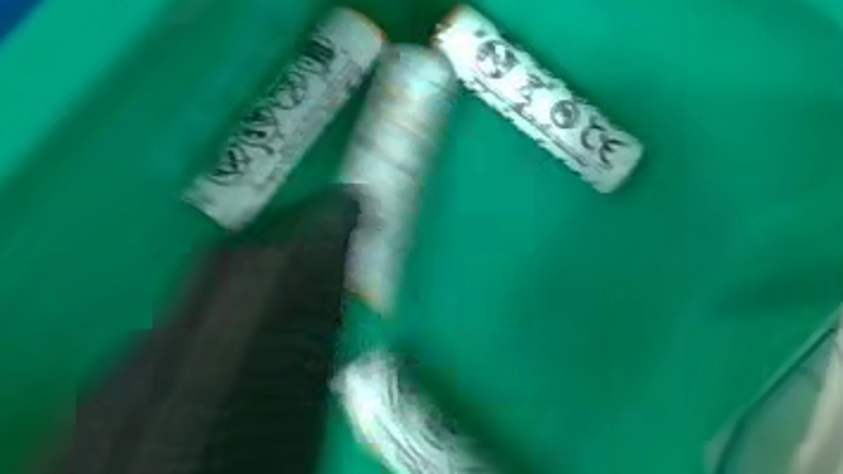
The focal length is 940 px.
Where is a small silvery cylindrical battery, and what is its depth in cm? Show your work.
Position in the image: (503, 77)
Opposite edges: (441, 24), (627, 173)
Apparent size = sqrt((627 - 441)^2 + (173 - 24)^2) = 238 px
Actual size ≈ 4.9 cm
Distance from the camera = focal length * actual size / apparent size = 940 * 4.9 / 238 = 19.4 cm
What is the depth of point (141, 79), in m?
0.113
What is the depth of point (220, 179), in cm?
16.6
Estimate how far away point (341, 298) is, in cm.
8.6
